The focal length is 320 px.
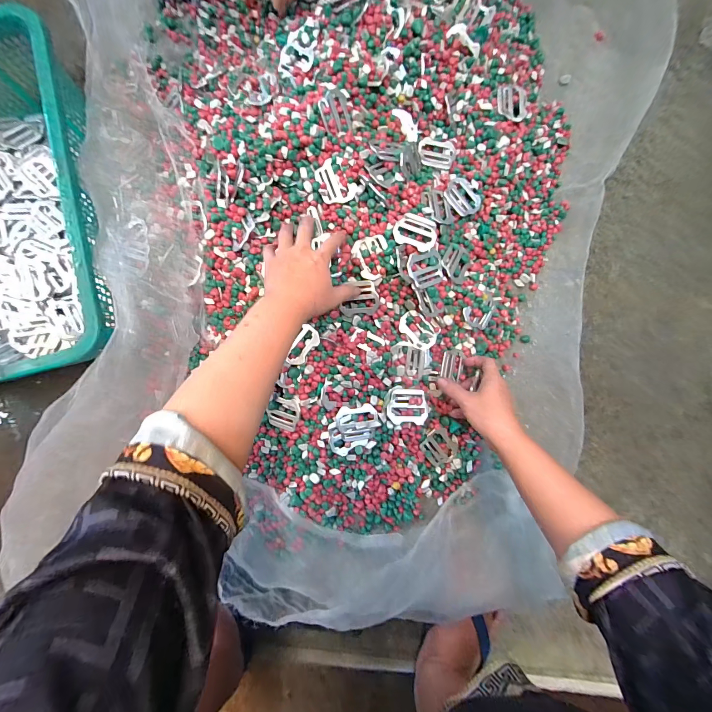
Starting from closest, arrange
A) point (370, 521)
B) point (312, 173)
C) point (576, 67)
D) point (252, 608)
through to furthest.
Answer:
point (252, 608)
point (312, 173)
point (370, 521)
point (576, 67)

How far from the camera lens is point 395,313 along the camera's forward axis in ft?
1.504

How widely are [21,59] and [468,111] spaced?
0.657 metres

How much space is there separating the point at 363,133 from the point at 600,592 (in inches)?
22.60

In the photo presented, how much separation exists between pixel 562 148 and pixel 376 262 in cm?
38.4

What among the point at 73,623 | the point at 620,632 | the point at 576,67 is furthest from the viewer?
the point at 576,67

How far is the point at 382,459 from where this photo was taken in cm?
46.6

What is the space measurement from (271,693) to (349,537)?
438 mm

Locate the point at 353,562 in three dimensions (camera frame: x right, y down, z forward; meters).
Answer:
(-0.004, 0.293, 0.456)

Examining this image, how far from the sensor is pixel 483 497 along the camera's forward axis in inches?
18.28

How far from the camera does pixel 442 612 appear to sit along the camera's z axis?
16.59 inches

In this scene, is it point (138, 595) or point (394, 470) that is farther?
point (394, 470)

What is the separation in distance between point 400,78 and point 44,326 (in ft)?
2.092

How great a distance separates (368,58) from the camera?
0.452 meters

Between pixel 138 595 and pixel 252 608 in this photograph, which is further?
pixel 252 608

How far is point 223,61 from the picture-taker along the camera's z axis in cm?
51.8

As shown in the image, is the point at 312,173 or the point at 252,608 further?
the point at 312,173

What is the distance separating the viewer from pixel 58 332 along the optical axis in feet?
1.568

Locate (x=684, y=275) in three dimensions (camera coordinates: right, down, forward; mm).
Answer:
(536, -131, 525)

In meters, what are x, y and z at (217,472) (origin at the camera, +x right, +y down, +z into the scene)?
(-0.096, 0.081, 0.224)

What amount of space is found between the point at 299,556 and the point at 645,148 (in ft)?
2.829

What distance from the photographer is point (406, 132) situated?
475 millimetres

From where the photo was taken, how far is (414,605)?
0.404 m
